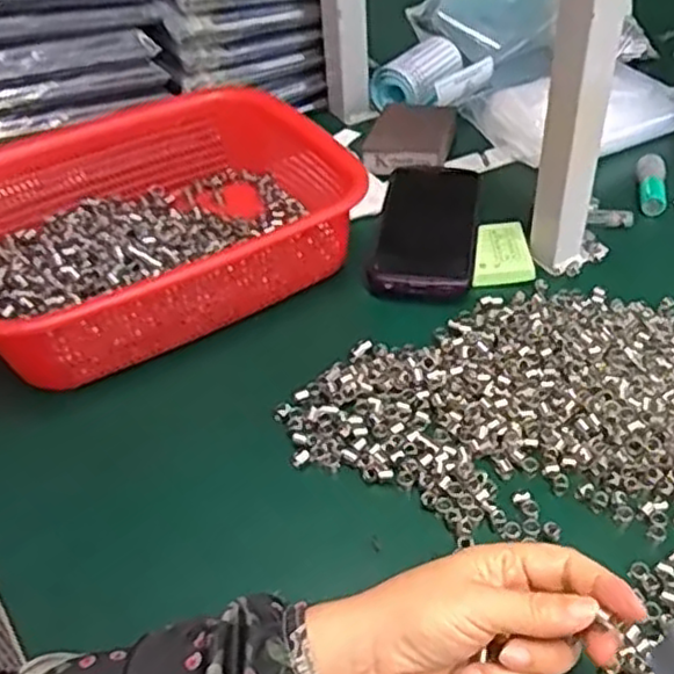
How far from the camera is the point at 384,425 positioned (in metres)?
0.486

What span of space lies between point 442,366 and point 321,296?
0.125m

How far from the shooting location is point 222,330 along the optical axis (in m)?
0.573

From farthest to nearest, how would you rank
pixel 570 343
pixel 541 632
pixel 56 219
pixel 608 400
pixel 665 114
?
pixel 665 114, pixel 56 219, pixel 570 343, pixel 608 400, pixel 541 632

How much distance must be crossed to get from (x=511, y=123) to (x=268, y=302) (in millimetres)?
323

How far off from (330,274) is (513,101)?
274 millimetres

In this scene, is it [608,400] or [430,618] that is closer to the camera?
[430,618]

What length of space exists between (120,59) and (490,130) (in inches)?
13.06

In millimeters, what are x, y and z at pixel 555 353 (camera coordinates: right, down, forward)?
(149, 11, 510)

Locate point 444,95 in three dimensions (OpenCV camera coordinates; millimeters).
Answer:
(110, -234, 789)

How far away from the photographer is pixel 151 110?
67.2 cm

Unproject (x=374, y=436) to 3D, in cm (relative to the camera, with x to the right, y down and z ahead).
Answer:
(2.4, 6.3, 48.1)

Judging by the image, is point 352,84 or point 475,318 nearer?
point 475,318

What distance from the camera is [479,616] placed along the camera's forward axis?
299 mm

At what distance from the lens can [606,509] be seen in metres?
0.427

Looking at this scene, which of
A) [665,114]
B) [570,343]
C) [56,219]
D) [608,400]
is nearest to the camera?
[608,400]

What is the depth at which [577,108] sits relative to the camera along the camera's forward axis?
526mm

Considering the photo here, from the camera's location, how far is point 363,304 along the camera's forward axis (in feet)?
1.964

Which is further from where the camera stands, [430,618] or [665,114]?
[665,114]

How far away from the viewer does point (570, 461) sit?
452 mm

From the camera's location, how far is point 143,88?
29.53 inches

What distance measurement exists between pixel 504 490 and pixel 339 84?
516 mm

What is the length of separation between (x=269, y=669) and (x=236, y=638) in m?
0.020
